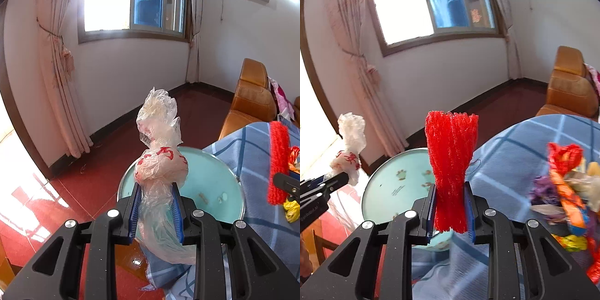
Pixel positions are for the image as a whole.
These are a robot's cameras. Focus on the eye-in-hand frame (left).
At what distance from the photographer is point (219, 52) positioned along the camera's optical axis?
5.830 feet

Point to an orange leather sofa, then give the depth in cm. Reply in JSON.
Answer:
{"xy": [254, 101], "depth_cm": 86.5}

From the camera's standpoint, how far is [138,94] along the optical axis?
143.6 cm

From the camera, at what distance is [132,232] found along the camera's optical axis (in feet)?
0.222

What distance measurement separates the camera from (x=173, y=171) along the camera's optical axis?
0.107 meters

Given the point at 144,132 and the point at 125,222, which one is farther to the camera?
the point at 144,132

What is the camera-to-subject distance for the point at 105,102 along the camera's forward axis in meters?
1.123

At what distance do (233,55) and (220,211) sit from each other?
100.40 inches

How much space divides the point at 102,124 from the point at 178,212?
4.065ft

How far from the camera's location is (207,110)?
5.893 ft

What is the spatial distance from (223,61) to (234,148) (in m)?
2.401

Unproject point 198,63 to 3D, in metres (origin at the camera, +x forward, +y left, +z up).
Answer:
(2.002, -0.804, 1.477)

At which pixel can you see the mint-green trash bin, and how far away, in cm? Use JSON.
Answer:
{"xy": [213, 184], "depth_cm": 29.9}

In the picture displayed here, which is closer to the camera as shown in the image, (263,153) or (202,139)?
(263,153)

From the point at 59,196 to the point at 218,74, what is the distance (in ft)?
9.132

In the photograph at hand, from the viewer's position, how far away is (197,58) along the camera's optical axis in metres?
1.918

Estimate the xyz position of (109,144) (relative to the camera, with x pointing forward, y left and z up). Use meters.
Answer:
(1.221, 0.363, 0.046)

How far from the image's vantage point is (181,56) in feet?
5.784

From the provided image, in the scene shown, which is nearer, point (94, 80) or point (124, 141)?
point (94, 80)
